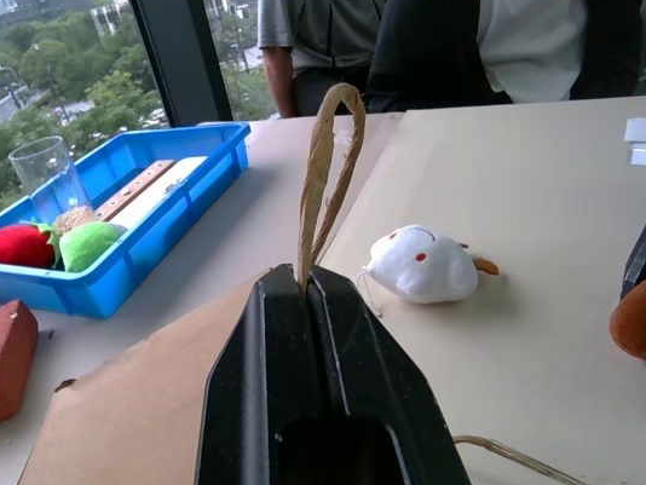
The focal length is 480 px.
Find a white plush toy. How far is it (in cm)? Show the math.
Location: (424, 266)
Opposite edges: (375, 243), (473, 290)
Span in pixels = sqrt((473 - 375)**2 + (290 - 243)**2) = 109 px
Real span ~ 7.8 cm
Distance from the camera = focal length * real span / span in pixels = 480 * 7.8 / 109 = 34.3 cm
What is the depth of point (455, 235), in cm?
42.5
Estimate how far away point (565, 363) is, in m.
0.29
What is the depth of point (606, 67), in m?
0.87
